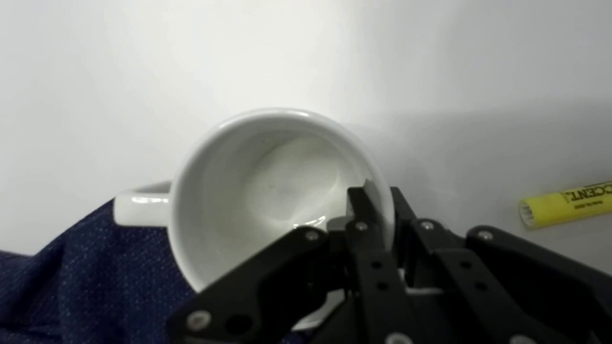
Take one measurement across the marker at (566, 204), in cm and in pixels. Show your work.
Actual size ≈ 1.9 cm
Edges: (564, 190), (570, 221)
Size in pixels = √((570 − 564)² + (221 − 190)²) = 32 px
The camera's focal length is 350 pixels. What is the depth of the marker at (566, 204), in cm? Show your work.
Depth = focal length × actual size ÷ size in pixels = 350 × 1.9 ÷ 32 = 20.8 cm
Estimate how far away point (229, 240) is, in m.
0.184
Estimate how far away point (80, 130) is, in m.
0.229
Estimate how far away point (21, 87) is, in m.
0.227
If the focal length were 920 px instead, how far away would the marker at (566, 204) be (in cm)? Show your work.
Depth = focal length × actual size ÷ size in pixels = 920 × 1.9 ÷ 32 = 54.6 cm
